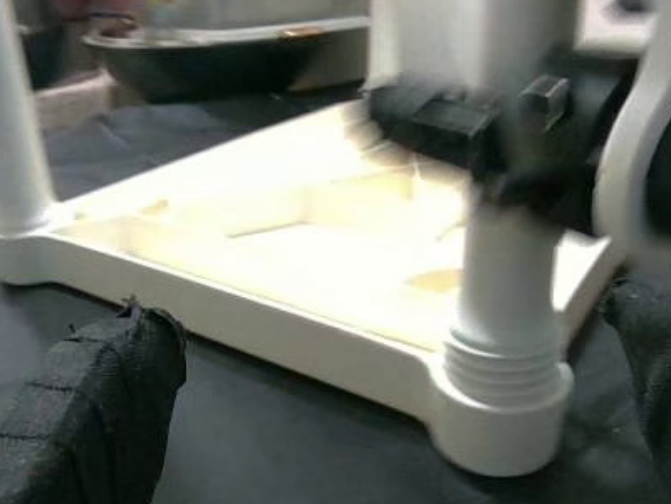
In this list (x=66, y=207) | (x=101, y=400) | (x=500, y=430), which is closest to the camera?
(x=101, y=400)

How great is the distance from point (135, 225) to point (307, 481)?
0.22 m

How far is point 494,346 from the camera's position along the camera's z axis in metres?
0.26

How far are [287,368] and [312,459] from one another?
6.0 cm

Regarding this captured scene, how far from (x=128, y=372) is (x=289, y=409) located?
23.7 cm

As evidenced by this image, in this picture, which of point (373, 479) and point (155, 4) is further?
point (155, 4)

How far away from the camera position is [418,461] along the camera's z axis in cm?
28.1

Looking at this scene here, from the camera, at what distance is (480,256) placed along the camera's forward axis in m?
0.25

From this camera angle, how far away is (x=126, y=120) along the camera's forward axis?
0.83 meters

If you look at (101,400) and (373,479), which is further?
(373,479)

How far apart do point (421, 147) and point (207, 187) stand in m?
0.29

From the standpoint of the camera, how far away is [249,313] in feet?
1.10

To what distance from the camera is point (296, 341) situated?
324 mm

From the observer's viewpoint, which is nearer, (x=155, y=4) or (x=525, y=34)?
(x=525, y=34)

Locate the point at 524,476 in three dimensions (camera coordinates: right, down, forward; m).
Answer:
(0.076, 0.090, 0.272)

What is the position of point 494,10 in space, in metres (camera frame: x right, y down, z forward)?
(0.050, -0.076, 0.217)

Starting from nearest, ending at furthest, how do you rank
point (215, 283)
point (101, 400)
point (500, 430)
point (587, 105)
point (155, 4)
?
point (101, 400) → point (587, 105) → point (500, 430) → point (215, 283) → point (155, 4)

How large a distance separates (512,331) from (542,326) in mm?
12

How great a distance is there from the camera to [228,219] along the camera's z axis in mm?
474

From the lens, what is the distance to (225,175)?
519 mm

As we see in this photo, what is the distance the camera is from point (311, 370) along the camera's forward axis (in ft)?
1.06

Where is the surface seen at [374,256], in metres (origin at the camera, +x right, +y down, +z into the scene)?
(0.026, 0.003, 0.442)

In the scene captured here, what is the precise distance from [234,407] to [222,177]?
0.24 meters
